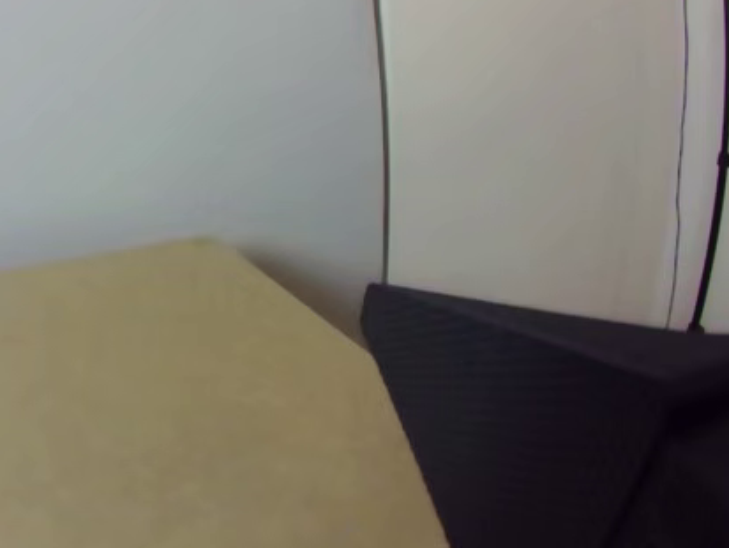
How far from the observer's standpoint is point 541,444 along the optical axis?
72 mm

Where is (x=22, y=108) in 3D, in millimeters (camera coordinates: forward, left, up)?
(486, 317, 150)

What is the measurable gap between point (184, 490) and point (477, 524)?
225 millimetres

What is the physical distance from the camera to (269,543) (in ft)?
0.82

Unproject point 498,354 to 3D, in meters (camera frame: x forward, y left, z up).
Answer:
(0.080, -0.018, -0.011)

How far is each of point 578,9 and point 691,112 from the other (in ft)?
1.50

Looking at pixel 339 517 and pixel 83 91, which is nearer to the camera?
pixel 339 517

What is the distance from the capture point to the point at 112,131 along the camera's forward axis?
0.55 meters

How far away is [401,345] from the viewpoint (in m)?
0.11

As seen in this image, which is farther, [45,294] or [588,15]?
[588,15]

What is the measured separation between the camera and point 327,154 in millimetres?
713

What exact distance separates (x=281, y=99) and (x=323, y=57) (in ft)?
0.24

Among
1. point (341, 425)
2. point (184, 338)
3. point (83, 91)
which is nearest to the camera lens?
point (341, 425)

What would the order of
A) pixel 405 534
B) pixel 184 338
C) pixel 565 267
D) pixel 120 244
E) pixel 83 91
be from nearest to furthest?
pixel 405 534 → pixel 184 338 → pixel 83 91 → pixel 120 244 → pixel 565 267

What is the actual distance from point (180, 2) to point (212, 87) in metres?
0.10

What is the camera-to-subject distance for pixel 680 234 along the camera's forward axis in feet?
4.27

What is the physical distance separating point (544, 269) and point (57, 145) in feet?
2.73

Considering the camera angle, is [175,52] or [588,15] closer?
[175,52]

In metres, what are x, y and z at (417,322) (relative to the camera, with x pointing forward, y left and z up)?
(0.100, -0.009, -0.008)

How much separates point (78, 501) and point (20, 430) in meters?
0.07

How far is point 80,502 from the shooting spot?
0.25 m

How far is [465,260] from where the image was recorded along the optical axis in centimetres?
91.6

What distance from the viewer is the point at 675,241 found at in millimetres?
1357
